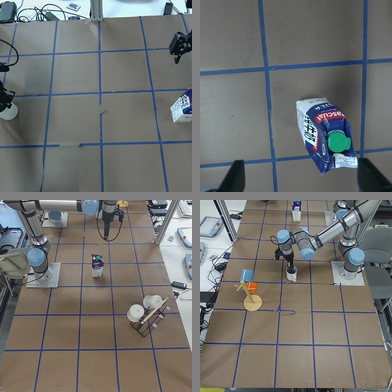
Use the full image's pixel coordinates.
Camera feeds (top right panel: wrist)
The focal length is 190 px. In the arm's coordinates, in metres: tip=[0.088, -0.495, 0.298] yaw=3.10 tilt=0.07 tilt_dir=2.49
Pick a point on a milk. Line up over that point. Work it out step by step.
Milk: at (325, 131)
Where the gripper would land: (284, 101)
Offset right in the picture ≈ 0.055 m
Offset up in the picture ≈ -0.017 m
Picture right, in the arm's axes = (cos(yaw), sin(yaw)) = (cos(3.10), sin(3.10)) = (-0.999, 0.042)
Picture up, in the arm's axes = (-sin(yaw), cos(yaw)) = (-0.042, -0.999)
Move = offset right * picture right + offset up * picture up = 0.055 * (-0.999, 0.042) + (-0.017) * (-0.042, -0.999) = (-0.054, 0.019) m
Goal = tip + move = (0.088, -0.495) + (-0.054, 0.019) = (0.034, -0.476) m
Length of the move = sqrt((-0.054)^2 + 0.019^2) = 0.057 m
Lined up before the move (within 0.02 m)? 0.057 >= 0.02, so no
